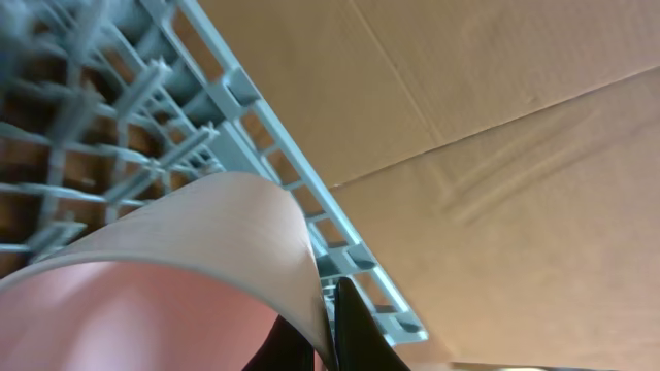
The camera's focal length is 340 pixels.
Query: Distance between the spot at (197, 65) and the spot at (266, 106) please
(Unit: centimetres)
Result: approx 7.1 centimetres
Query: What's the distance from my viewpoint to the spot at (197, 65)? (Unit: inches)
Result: The depth is 11.2 inches.
